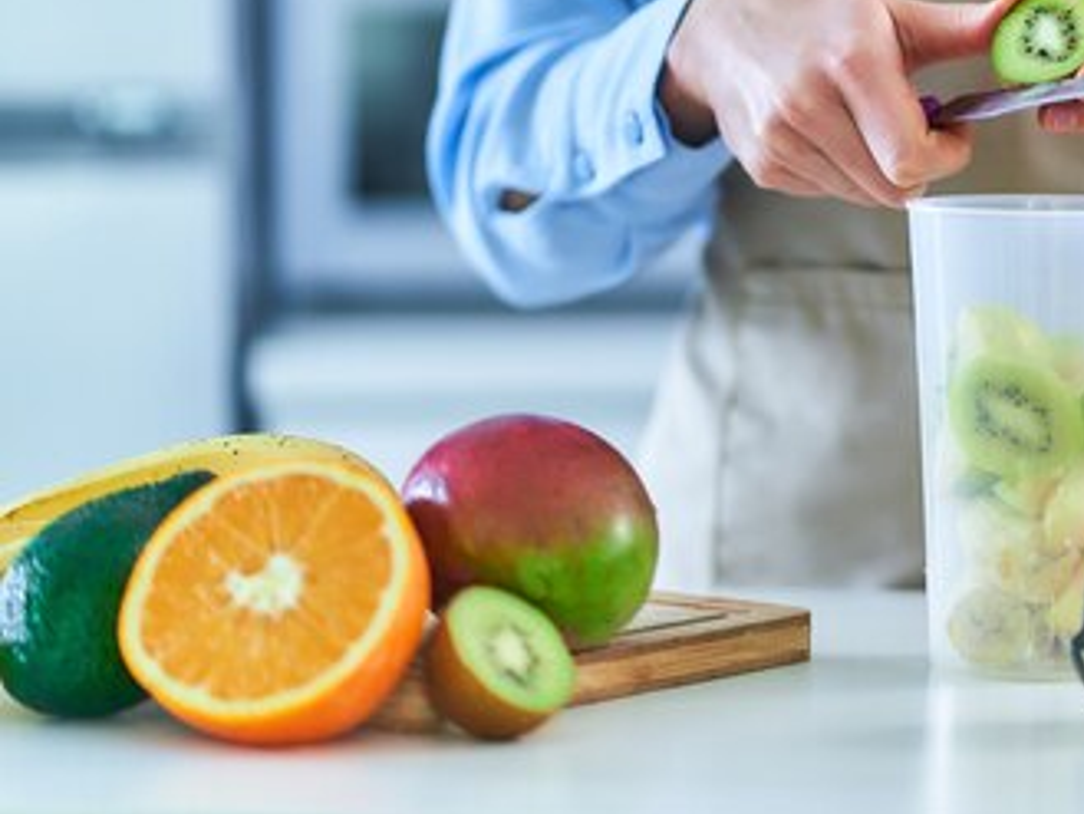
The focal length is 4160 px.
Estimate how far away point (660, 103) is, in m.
1.589
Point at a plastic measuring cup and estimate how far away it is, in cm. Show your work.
Location: (1036, 410)
Endpoints: (1003, 673), (1062, 196)
Apparent size = √((1062 - 1003)² + (673 - 196)²) = 481 px
Real size ≈ 14.9 cm
Distance from the camera = focal length × real size / apparent size = 4160 × 14.9 / 481 = 128.9 cm
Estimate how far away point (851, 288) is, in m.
1.679
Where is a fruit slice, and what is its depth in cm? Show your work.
Location: (278, 604)
Endpoints: (136, 677), (413, 532)
Apparent size = √((413 - 136)² + (677 - 532)²) = 313 px
Real size ≈ 9.1 cm
Distance from the camera = focal length × real size / apparent size = 4160 × 9.1 / 313 = 120.9 cm
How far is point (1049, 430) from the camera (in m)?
1.272
